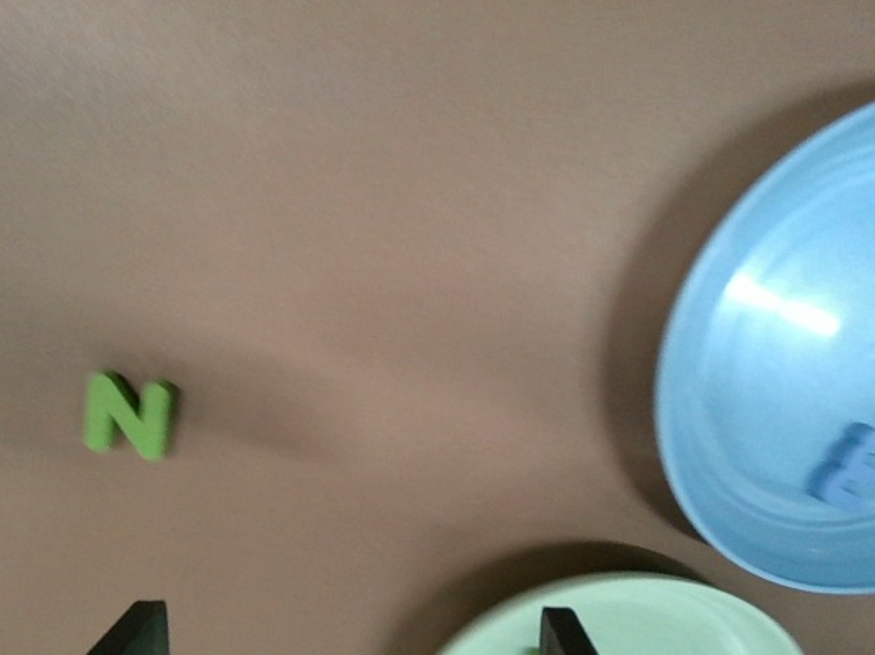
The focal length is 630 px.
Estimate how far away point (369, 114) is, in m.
0.22
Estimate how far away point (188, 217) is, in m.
0.23
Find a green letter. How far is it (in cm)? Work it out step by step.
Pixel: (113, 408)
Opposite edges: (87, 409), (171, 422)
Span in the image = √((171 − 87)² + (422 − 409)²) = 85 px
True span ≈ 3.2 cm
Distance = focal length × true span ÷ span in the image = 630 × 3.2 ÷ 85 = 23.7 cm
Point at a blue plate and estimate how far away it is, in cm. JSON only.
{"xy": [786, 365], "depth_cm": 25.4}
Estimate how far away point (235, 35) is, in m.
0.21
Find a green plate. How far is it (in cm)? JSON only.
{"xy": [680, 636], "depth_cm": 29.1}
